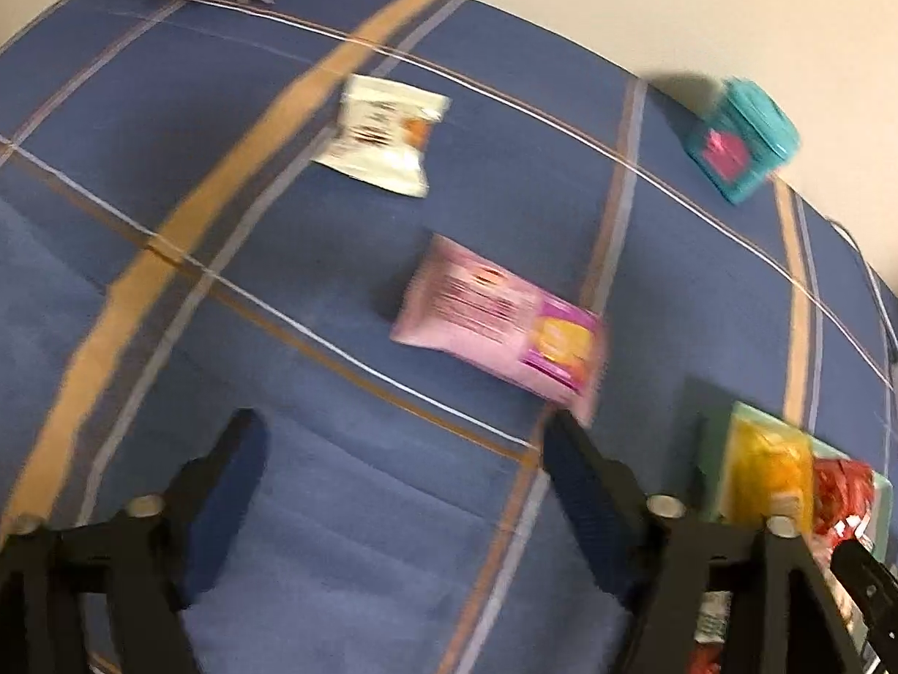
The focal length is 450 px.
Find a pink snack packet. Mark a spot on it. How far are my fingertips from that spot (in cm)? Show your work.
Where the fingertips would meet: pixel (400, 416), depth ≈ 13.1 cm
Pink snack packet: pixel (499, 327), depth ≈ 19.5 cm
Forward = object depth - fingertip depth = 19.5 - 13.1 = 6.4 cm
Right of the fingertips ≈ 4.4 cm
Down from the fingertips ≈ -2.2 cm
Total distance = sqrt(forward^2 + right^2 + down^2) = sqrt(6.4^2 + 4.4^2 + (-2.2)^2) = 8.1 cm
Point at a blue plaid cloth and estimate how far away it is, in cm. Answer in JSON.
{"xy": [331, 565], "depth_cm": 17.3}
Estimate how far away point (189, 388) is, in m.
0.20
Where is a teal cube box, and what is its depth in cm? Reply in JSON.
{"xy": [742, 139], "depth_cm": 27.1}
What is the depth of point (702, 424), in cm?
22.5
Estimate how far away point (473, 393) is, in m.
0.22
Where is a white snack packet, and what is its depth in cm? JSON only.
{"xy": [382, 137], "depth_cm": 25.2}
